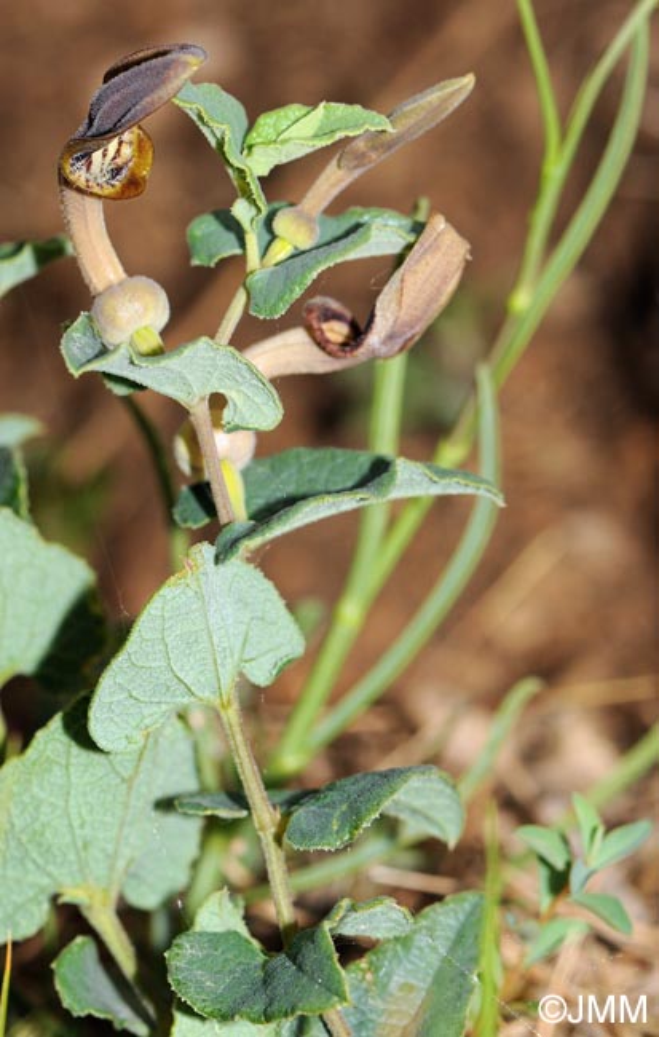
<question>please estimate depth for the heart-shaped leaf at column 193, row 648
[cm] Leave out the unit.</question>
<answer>19.5</answer>
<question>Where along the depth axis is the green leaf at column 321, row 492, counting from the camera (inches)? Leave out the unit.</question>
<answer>8.3</answer>
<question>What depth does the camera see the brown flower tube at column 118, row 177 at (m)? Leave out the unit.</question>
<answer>0.189</answer>
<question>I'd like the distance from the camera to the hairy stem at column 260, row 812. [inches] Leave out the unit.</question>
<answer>7.9</answer>
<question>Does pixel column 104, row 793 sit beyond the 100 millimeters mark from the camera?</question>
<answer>Yes.</answer>
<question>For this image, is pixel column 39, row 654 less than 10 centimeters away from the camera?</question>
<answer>No.</answer>
